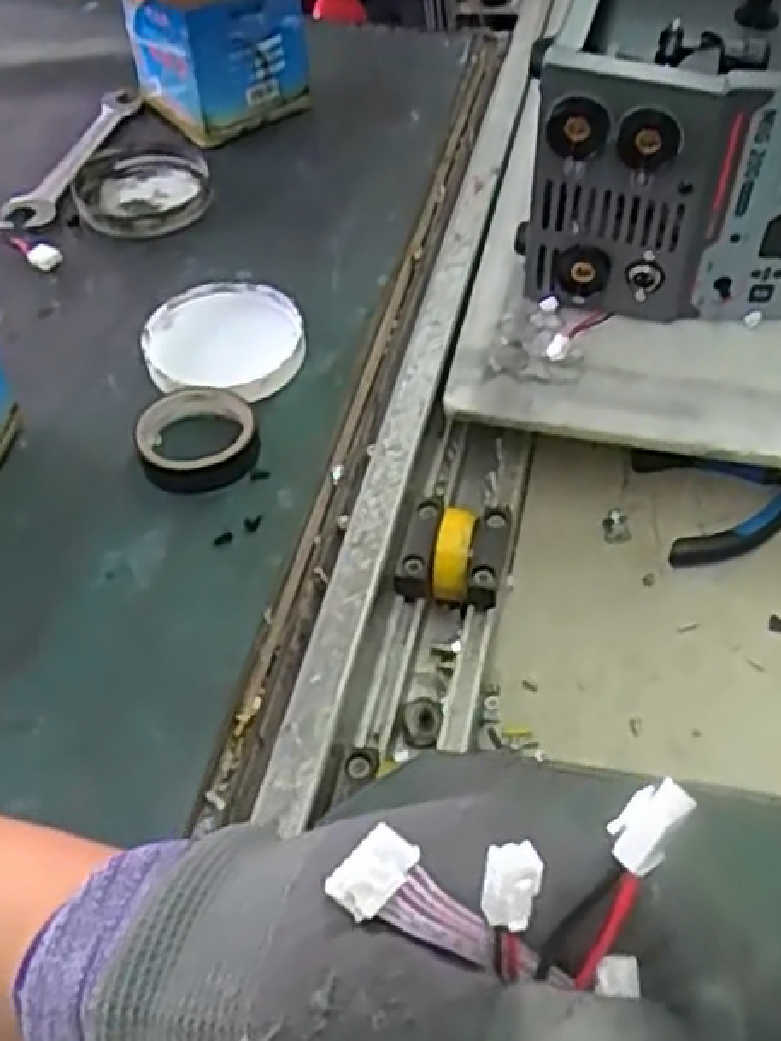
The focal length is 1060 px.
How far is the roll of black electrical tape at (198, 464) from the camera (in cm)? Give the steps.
Edge pixels: (133, 439), (259, 440)
True size ≈ 6.4 cm
Apparent size = √((259 - 133)² + (440 - 439)²) = 126 px
Distance = focal length × true size / apparent size = 1060 × 6.4 / 126 = 53.8 cm
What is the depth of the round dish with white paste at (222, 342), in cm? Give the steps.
Edge pixels: (140, 342), (306, 342)
True size ≈ 9.3 cm
Apparent size = 306 - 140 = 166 px
Distance = focal length × true size / apparent size = 1060 × 9.3 / 166 = 59.4 cm
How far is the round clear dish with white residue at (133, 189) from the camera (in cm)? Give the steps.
Edge pixels: (70, 194), (211, 194)
True size ≈ 9.2 cm
Apparent size = 211 - 70 = 141 px
Distance = focal length × true size / apparent size = 1060 × 9.2 / 141 = 69.2 cm
